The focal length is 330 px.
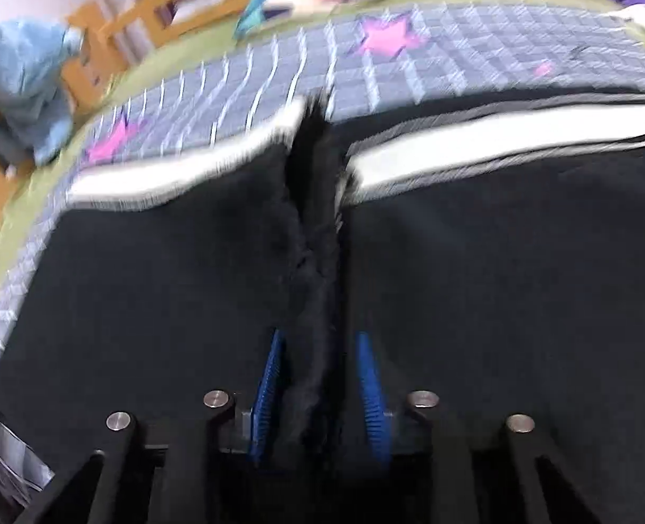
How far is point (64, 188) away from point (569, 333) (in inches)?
24.68

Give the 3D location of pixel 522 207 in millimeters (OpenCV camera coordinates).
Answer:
(101, -27, 141)

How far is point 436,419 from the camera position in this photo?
68mm

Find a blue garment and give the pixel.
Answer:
(18, 75)

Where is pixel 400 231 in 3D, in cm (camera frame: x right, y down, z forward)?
(3.9, -1.5, 15.8)

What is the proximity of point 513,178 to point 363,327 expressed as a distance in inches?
4.52

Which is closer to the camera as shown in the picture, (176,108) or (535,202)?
(535,202)

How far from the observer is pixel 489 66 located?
274 millimetres

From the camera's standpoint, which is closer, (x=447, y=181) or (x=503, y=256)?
(x=503, y=256)

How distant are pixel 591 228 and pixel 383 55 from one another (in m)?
0.33

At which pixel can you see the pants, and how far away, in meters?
(525, 265), 0.126 meters

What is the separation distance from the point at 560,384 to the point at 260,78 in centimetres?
44.7

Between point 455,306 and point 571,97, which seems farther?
point 571,97

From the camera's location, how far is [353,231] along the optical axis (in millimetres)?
168

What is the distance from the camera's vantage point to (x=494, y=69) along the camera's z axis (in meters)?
0.27

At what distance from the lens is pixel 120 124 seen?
0.48m

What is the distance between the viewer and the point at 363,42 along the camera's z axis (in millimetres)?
371

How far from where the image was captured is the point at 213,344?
0.422 ft

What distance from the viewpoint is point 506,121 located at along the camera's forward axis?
0.17 metres
